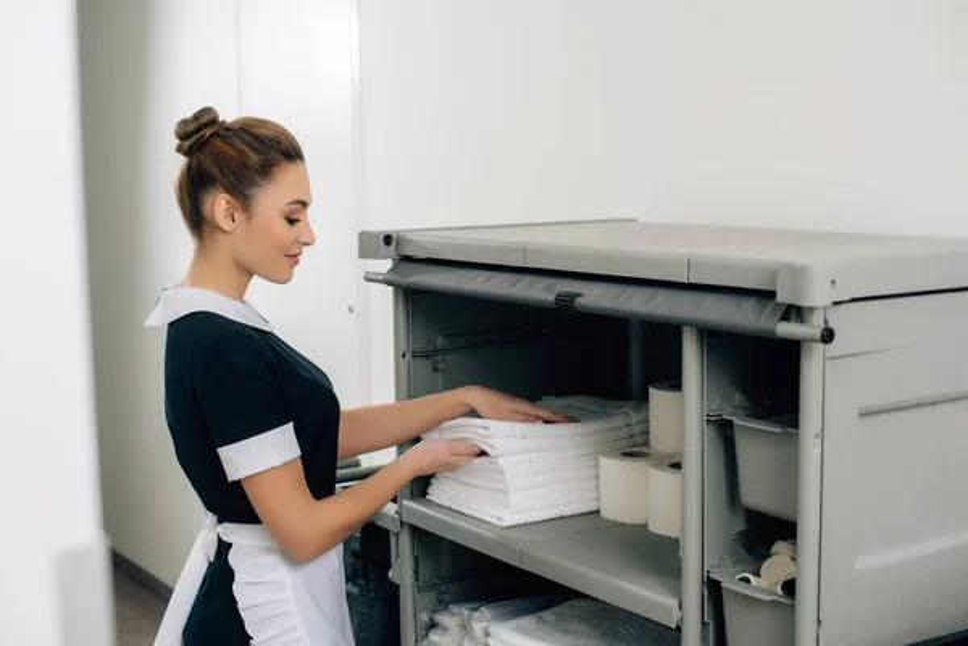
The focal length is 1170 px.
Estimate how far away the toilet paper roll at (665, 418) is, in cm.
164.6
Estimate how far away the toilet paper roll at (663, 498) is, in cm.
153.4
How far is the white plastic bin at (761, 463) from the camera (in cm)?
125.2
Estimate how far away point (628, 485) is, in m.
1.64
